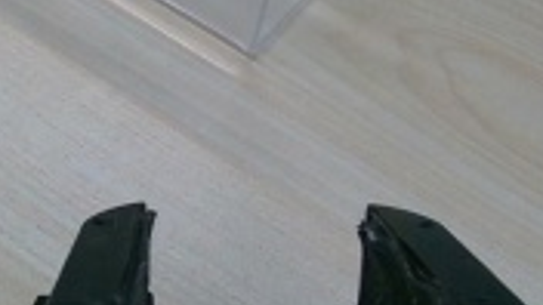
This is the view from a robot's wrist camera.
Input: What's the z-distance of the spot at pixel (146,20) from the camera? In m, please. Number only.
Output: 0.190
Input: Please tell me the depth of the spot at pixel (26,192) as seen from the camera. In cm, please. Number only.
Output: 15.2
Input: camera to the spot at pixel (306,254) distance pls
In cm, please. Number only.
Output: 16.0
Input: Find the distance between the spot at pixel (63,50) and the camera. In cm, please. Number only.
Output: 17.8
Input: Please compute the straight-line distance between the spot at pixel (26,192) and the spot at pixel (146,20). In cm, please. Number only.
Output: 6.4
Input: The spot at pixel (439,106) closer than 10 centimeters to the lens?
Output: No.
